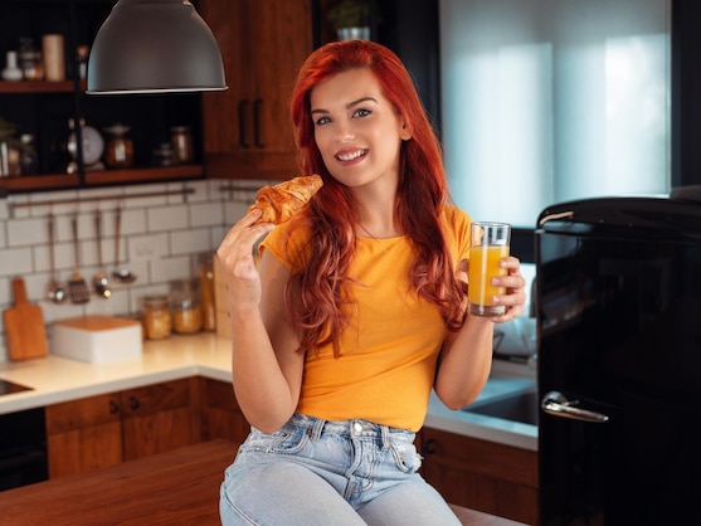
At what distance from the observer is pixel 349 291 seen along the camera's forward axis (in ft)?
7.18

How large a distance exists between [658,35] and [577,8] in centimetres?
33

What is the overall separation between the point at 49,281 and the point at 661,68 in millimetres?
2531

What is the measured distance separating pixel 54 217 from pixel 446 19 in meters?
1.74

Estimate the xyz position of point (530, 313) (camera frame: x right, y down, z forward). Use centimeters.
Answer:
(61, 17, 398)

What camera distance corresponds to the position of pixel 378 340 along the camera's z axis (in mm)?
2198

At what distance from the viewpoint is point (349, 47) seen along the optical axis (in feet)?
7.34

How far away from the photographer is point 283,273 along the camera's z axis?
2200 mm

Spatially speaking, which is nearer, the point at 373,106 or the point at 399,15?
the point at 373,106

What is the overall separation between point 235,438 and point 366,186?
7.29 ft

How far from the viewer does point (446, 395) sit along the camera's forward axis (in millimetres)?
2316

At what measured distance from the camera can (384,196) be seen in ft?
7.52

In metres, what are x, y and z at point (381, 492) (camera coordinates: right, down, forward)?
(0.06, 0.42, 2.12)

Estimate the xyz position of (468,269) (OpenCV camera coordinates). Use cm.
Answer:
(21, 1, 210)

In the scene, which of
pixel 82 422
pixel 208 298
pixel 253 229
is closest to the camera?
pixel 253 229

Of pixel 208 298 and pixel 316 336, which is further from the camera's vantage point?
pixel 208 298

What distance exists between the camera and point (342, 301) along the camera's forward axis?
7.13 ft

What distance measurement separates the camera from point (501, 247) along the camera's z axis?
2050mm

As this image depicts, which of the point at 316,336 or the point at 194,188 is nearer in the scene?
the point at 316,336

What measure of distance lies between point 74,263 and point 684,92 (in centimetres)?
257

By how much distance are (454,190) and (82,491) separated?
2.06m

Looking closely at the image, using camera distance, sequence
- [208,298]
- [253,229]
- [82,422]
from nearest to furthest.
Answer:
[253,229]
[82,422]
[208,298]

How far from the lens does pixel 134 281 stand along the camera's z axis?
492 centimetres
